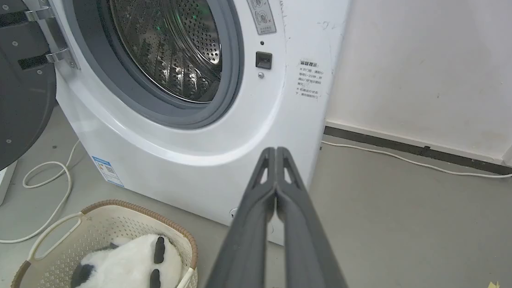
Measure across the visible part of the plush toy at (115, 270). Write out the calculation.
True size ≈ 21.4 cm
Opposite edges: (74, 270), (181, 270)
Apparent size = 181 - 74 = 107 px
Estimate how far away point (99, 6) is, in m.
0.417
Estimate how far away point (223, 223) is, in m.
0.603
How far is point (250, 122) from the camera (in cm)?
37.9
